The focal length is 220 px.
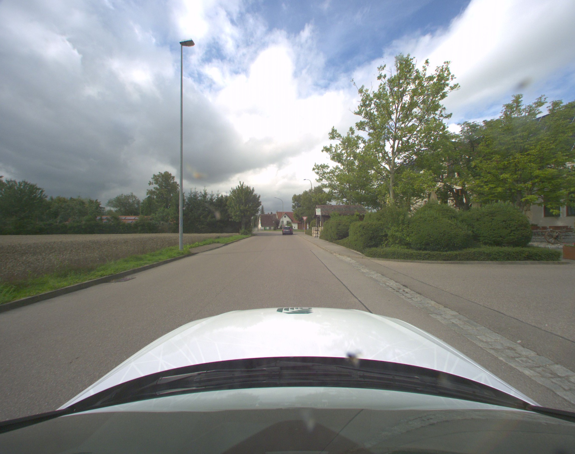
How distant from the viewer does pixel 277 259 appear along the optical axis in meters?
10.2

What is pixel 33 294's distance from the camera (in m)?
4.88

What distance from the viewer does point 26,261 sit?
6250 mm

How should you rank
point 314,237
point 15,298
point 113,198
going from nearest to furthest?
point 15,298 < point 314,237 < point 113,198

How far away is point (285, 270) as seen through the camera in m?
7.60

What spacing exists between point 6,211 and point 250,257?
175 feet

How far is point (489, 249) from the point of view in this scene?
26.9 ft

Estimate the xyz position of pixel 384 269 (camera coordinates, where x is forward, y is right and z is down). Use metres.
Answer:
(7.29, 3.14, 1.47)

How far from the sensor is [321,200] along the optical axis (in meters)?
32.9

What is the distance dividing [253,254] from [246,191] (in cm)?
2681

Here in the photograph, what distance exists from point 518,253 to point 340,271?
683 centimetres

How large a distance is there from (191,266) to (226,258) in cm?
240

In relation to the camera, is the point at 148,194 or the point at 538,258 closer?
the point at 538,258

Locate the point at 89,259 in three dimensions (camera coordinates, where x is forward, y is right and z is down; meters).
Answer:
(8.15, -7.65, 1.27)

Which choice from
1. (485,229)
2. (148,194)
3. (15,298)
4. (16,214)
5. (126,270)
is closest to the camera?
(15,298)

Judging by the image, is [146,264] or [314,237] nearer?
[146,264]

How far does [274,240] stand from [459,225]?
18.8 m

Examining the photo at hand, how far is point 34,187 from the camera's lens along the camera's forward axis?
39.4m

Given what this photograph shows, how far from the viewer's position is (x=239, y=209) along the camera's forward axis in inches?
1445

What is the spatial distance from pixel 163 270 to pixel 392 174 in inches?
683

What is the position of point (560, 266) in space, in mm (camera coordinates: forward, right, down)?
(7210, 9018, 1343)

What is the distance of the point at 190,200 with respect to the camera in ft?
134

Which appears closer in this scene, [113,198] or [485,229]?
[485,229]
